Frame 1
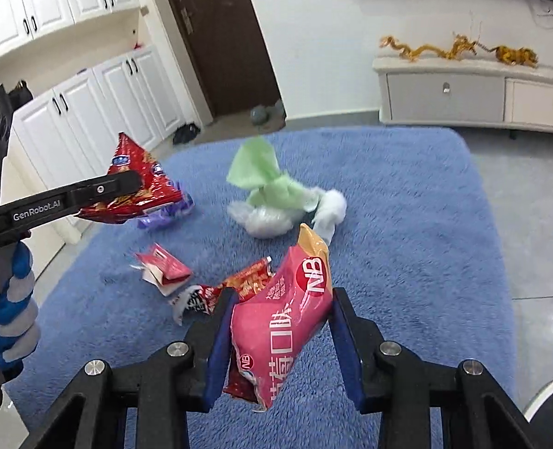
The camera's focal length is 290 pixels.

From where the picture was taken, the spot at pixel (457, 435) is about 47mm away.
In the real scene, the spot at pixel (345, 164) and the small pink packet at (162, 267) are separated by 264mm, point to point.
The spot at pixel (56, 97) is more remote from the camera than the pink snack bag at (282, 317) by 1168mm.
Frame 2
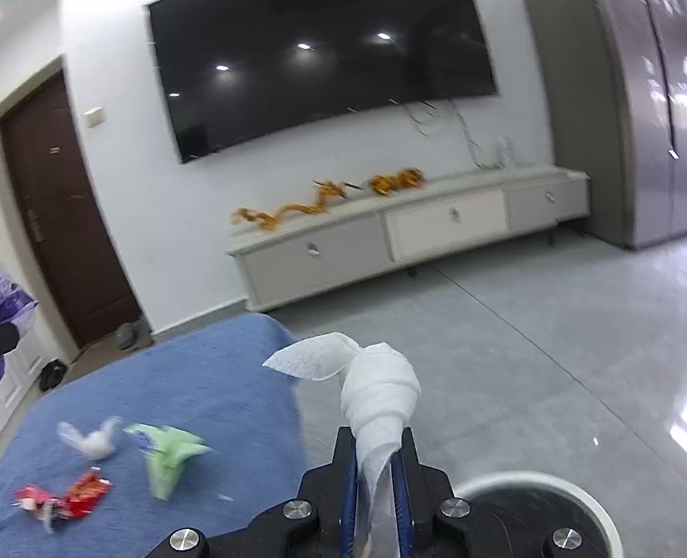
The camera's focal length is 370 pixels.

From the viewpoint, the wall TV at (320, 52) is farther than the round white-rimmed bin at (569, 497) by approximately 1127mm.
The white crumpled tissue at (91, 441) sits 334mm from the camera.
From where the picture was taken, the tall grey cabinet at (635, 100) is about 1173mm away.
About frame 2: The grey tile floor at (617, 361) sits 863mm from the camera.
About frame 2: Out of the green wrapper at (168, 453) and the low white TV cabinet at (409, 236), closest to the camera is the green wrapper.
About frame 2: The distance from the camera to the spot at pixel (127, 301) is 2253mm.
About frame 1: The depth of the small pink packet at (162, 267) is 280mm.
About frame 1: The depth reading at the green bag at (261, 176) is 277mm.
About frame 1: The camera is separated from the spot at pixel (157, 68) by 2039mm.
